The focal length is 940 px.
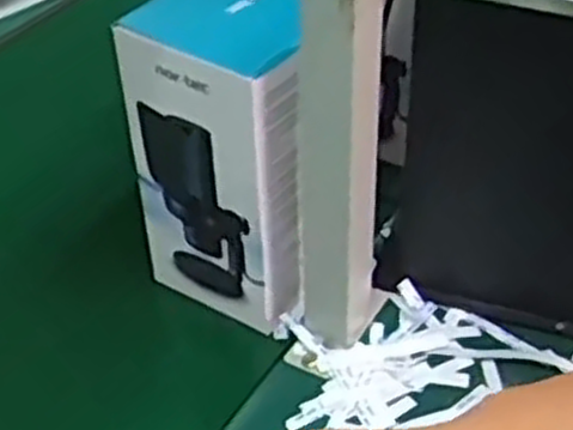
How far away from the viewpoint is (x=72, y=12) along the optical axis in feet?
4.04

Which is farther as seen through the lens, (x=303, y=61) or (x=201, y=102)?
(x=201, y=102)

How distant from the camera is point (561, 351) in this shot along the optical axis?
0.69m

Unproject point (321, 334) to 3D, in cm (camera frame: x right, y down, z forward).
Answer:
(2.6, 9.0, 70.5)

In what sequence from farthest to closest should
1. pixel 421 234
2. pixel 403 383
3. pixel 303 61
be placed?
pixel 421 234
pixel 403 383
pixel 303 61

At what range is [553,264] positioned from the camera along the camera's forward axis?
2.331ft

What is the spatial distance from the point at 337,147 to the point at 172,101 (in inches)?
4.61

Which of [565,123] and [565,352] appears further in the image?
[565,352]

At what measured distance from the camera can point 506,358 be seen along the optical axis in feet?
2.27

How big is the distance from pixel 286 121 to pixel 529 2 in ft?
0.55

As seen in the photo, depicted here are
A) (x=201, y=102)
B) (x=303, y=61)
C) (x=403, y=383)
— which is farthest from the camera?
(x=403, y=383)

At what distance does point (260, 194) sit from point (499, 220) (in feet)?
0.64

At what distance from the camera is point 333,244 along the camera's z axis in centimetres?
66.2

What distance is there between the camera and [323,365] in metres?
0.69

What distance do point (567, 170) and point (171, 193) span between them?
0.29 meters

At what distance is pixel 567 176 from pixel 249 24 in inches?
9.53

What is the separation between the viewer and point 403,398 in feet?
2.20

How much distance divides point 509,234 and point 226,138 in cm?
23.7

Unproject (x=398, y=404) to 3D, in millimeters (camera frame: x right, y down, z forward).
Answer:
(81, 136, 669)

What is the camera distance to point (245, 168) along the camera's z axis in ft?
2.08

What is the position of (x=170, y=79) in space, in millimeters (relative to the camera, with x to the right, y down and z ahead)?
(-74, -87, 625)

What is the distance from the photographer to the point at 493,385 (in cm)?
68.0
